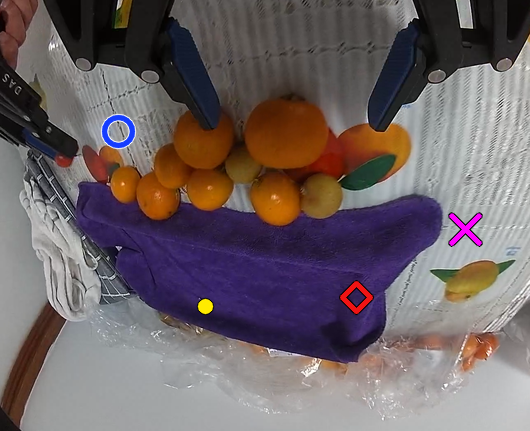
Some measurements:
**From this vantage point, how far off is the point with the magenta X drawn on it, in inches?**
The camera is 5.6 inches from the point with the magenta X drawn on it.

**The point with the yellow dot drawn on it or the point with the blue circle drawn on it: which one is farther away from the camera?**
The point with the yellow dot drawn on it is more distant.

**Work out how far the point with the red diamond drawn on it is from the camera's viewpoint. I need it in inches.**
Estimated at 6.9 inches.

